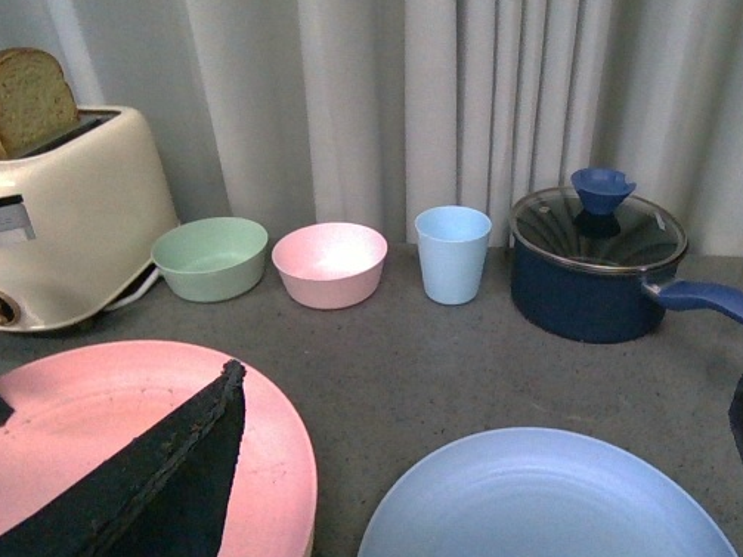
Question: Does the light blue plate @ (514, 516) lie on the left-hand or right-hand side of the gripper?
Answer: Confirmed: right.

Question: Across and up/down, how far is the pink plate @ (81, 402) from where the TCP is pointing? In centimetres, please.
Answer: About 26.3 centimetres left and 23.0 centimetres down.

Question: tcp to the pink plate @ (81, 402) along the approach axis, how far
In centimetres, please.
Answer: That'd be 23.5 centimetres.

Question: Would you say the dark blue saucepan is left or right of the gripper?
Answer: Right, judging by the image.

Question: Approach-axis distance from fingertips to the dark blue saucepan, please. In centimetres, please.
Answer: Approx. 37.8 centimetres.

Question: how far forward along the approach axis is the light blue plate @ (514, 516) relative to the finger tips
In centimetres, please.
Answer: Something like 17.0 centimetres.

